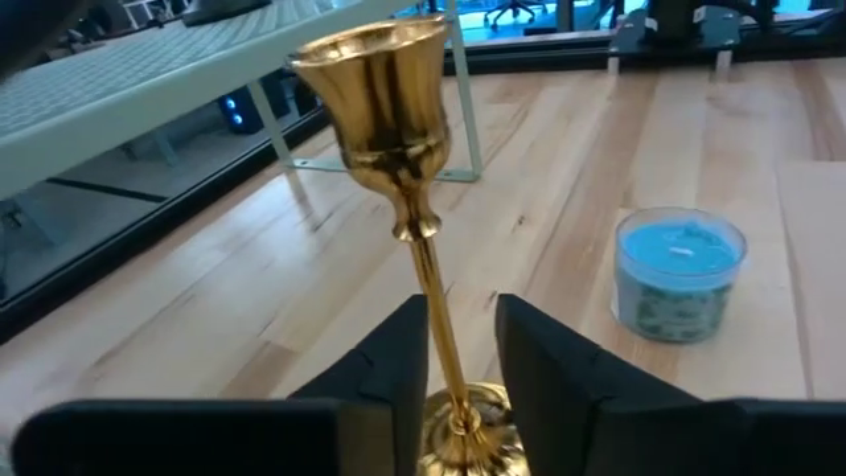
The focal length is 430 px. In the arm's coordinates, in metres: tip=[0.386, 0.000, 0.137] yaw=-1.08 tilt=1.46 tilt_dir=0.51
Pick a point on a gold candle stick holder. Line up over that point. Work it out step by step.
Gold candle stick holder: at (372, 68)
Spot straight below the gripper: (465, 317)
Gap right in the picture ≈ -0.014 m
Gap up in the picture ≈ -0.011 m (as if seen from straight overhead; perspective puts the point's pixel above the landing spot)
Picture right, in the arm's axes = (cos(yaw), sin(yaw)) = (cos(-1.08), sin(-1.08)) = (0.471, -0.882)
Picture up, in the arm's axes = (-sin(yaw), cos(yaw)) = (0.882, 0.471)
Move = gap right × picture right + gap up × picture up = -0.014 × (0.471, -0.882) + (-0.011) × (0.882, 0.471) = (-0.016, 0.007) m
New position = tip + move = (0.386, 0.000) + (-0.016, 0.007) = (0.370, 0.007) m
Length of the move = √((-0.016)² + 0.007²) = 0.017 m
Lined up to begin with (within 0.02 m)? 0.017 < 0.02, so yes
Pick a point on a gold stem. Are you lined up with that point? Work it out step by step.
Gold stem: at (421, 246)
Spot straight below the gripper: (465, 317)
Gap right in the picture ≈ -0.009 m
Gap up in the picture ≈ 0.002 m
Picture right, in the arm's axes = (cos(yaw), sin(yaw)) = (cos(-1.08), sin(-1.08)) = (0.471, -0.882)
Picture up, in the arm's axes = (-sin(yaw), cos(yaw)) = (0.882, 0.471)
Move = gap right × picture right + gap up × picture up = -0.009 × (0.471, -0.882) + 0.002 × (0.882, 0.471) = (-0.002, 0.009) m
New position = tip + move = (0.386, 0.000) + (-0.002, 0.009) = (0.384, 0.009) m
Length of the move = √((-0.002)² + 0.009²) = 0.009 m
Lined up (within 0.02 m)? 0.009 < 0.02, so yes
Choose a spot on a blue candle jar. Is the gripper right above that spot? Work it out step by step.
Blue candle jar: at (680, 245)
Spot straight below the gripper: (465, 317)
Gap right in the picture ≈ 0.100 m
Gap up in the picture ≈ 0.079 m
Picture right, in the arm's axes = (cos(yaw), sin(yaw)) = (cos(-1.08), sin(-1.08)) = (0.471, -0.882)
Picture up, in the arm's axes = (-sin(yaw), cos(yaw)) = (0.882, 0.471)
Move = gap right × picture right + gap up × picture up = 0.100 × (0.471, -0.882) + 0.079 × (0.882, 0.471) = (0.117, -0.051) m
New position = tip + move = (0.386, 0.000) + (0.117, -0.051) = (0.503, -0.051) m
Length of the move = √(0.117² + (-0.051)²) = 0.128 m
Lined up (within 0.02 m)? 0.128 ≥ 0.02, so no
